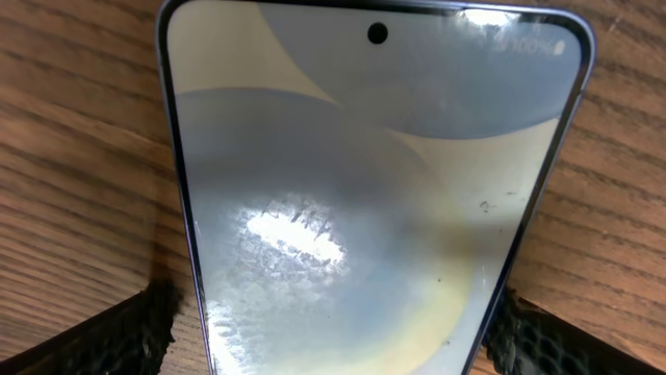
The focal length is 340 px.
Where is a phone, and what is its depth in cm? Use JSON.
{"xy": [363, 188], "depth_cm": 7.2}
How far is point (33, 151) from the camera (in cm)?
7.5
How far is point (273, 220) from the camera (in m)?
0.076
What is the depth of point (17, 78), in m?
0.068
